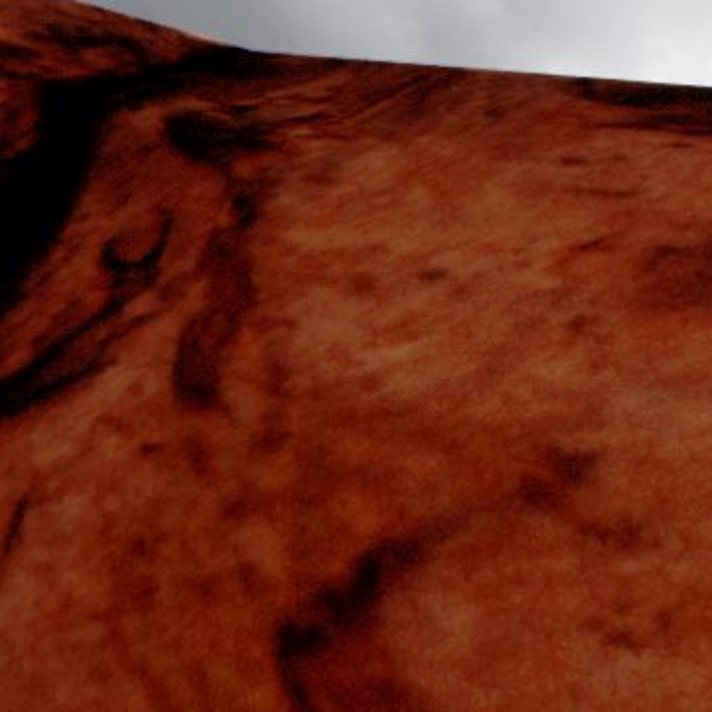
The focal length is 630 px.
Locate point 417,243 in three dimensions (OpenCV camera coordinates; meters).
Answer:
(0.36, -0.63, 3.56)

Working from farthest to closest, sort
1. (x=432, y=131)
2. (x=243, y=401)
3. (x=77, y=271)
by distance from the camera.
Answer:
(x=77, y=271) > (x=432, y=131) > (x=243, y=401)

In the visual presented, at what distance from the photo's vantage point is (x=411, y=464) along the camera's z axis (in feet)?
8.87

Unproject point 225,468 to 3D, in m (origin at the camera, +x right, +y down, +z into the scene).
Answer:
(-0.60, 0.54, 3.13)

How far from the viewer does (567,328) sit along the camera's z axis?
2908 millimetres

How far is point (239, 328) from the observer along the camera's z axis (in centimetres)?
363

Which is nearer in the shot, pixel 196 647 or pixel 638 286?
pixel 196 647

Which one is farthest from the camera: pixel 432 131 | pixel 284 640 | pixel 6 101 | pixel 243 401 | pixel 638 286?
pixel 6 101

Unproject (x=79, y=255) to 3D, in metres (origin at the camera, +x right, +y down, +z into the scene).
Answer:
(-1.92, -0.71, 4.85)

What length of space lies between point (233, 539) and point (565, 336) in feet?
5.80

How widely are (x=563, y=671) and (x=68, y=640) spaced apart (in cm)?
218

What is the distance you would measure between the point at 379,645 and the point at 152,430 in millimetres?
1751

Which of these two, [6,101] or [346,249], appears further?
[6,101]

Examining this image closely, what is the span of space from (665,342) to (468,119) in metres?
2.30

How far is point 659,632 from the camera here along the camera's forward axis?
6.62ft

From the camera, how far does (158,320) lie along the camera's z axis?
3980mm

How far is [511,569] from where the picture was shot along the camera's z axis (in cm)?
230

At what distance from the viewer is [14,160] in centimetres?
515

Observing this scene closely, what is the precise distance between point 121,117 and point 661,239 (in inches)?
153

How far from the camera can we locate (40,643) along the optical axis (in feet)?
10.1

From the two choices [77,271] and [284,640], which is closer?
[284,640]

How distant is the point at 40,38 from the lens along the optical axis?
18.0ft

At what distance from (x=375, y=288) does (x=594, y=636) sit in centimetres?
202
